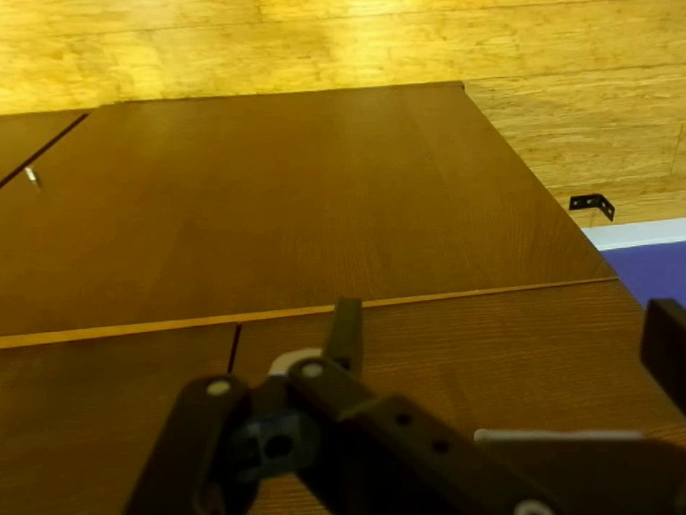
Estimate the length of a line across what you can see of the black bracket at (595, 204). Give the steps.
Actual span: about 12.5 cm
Opposite edges: (570, 198), (614, 209)
Span in pixels = sqrt((614 - 570)^2 + (209 - 198)^2) = 45 px
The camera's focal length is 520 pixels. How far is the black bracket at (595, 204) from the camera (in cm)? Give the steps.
Distance = focal length * actual span / span in pixels = 520 * 12.5 / 45 = 144.4 cm
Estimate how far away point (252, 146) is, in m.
0.818
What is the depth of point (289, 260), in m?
0.535
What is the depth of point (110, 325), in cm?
45.0
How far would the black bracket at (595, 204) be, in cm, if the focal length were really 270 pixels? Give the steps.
Distance = focal length * actual span / span in pixels = 270 * 12.5 / 45 = 75.0 cm
